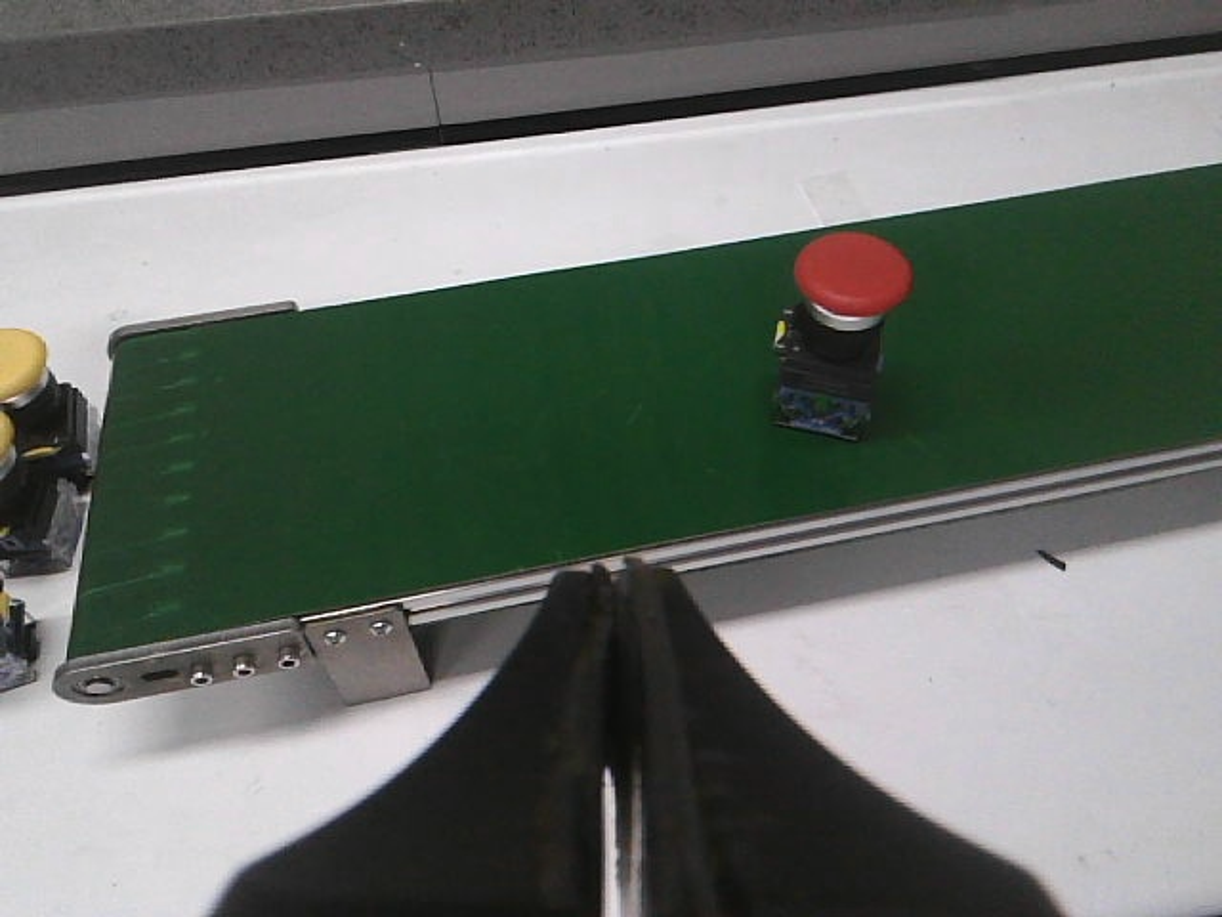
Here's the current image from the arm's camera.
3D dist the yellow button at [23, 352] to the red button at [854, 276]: 13 inches.
